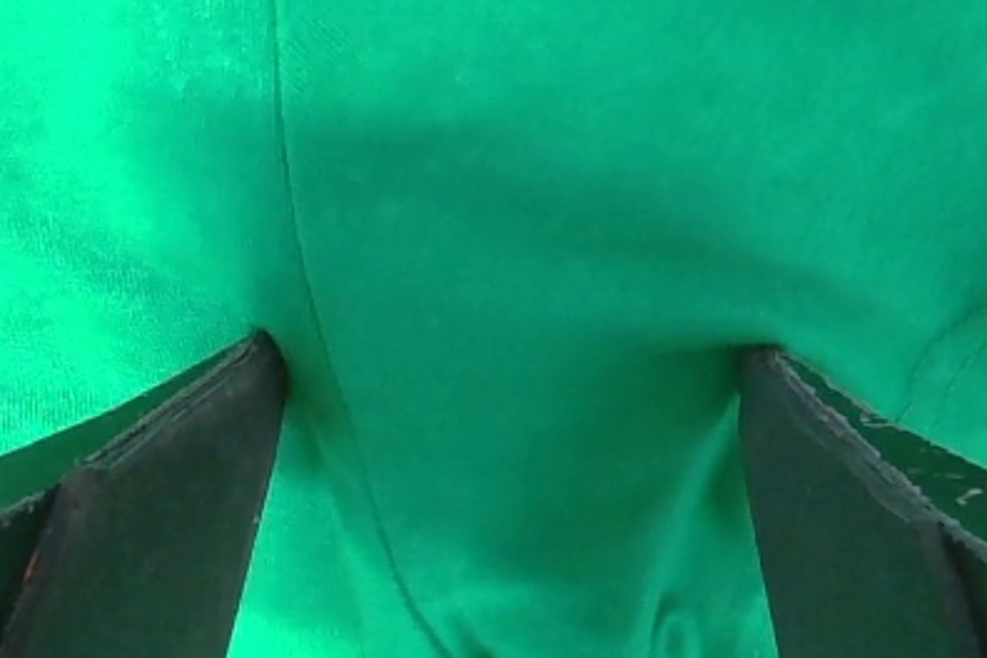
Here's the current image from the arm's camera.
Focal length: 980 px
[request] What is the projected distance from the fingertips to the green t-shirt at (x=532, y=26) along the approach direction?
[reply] 2.1 centimetres
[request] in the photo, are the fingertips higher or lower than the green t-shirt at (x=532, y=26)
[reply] lower
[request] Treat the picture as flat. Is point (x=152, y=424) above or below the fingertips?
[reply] below
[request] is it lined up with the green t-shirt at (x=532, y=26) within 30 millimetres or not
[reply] no
